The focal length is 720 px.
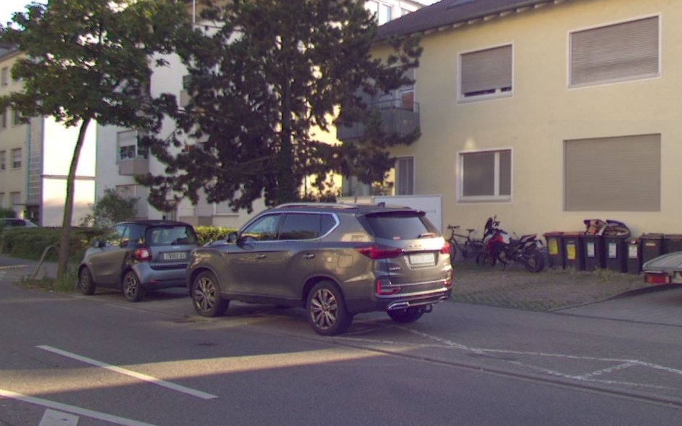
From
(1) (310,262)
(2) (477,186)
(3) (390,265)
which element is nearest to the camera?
(3) (390,265)

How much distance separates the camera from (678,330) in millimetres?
9896

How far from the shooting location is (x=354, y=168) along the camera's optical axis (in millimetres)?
21274

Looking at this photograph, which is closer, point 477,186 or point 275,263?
point 275,263

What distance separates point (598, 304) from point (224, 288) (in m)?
6.68

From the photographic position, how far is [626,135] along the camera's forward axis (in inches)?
729

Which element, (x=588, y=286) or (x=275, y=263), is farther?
(x=588, y=286)

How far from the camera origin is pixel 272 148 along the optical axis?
71.1 ft

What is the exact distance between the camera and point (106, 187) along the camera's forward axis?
1605 inches

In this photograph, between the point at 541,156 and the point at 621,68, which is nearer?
the point at 621,68

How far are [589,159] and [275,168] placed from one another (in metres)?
8.94

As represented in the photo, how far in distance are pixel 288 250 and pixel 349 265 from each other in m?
1.34

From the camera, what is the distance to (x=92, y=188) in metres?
47.7

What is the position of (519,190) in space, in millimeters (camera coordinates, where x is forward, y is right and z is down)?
(20968, 5343, -660)

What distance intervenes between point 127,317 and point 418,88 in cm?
1456

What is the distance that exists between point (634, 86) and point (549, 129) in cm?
274

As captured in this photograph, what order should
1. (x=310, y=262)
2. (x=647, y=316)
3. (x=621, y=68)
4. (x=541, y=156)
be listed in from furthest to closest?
(x=541, y=156) → (x=621, y=68) → (x=647, y=316) → (x=310, y=262)

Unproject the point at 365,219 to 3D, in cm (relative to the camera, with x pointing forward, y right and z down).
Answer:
(966, 36, 8)

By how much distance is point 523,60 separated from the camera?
824 inches

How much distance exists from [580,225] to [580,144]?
2.24 m

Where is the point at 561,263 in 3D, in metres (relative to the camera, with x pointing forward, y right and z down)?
(19.19, 6.08, 1.36)

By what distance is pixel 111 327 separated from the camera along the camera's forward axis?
35.1 ft

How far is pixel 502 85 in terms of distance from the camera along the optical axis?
21.6 meters
